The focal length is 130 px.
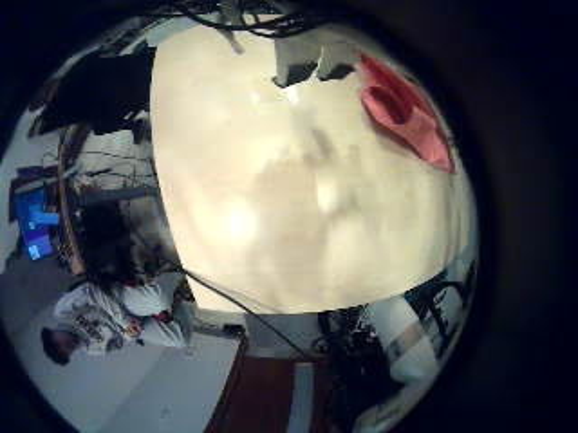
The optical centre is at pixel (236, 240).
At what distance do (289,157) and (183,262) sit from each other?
23.9 cm

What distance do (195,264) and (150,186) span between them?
1.163 metres

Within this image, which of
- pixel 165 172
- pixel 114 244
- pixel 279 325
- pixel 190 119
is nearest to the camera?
pixel 190 119

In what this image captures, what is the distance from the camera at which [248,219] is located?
0.593ft

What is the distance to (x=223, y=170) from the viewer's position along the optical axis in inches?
6.62

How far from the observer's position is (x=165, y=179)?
197mm

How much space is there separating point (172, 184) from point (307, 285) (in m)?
0.267

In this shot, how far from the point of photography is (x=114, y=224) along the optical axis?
1330 millimetres

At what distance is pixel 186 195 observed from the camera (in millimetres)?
195

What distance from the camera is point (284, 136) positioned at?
133 millimetres

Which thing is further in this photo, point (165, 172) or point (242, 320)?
point (242, 320)

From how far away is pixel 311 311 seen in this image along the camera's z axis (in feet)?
0.658

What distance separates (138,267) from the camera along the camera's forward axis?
1580mm

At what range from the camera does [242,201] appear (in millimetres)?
175

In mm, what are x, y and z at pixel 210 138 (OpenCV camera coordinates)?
(-35, -141, 156)

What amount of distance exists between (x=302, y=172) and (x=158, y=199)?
1.332m

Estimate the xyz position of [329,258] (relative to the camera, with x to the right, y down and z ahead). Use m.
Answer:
(0.131, 0.026, 0.165)

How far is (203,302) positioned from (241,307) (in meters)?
0.090

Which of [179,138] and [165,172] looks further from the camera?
[165,172]

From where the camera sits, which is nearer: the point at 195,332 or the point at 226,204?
the point at 226,204

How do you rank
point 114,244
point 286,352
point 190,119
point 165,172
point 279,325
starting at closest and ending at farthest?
point 190,119, point 165,172, point 279,325, point 286,352, point 114,244

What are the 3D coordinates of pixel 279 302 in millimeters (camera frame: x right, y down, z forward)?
(73, 106, 212)

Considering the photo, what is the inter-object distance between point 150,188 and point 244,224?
47.10 inches
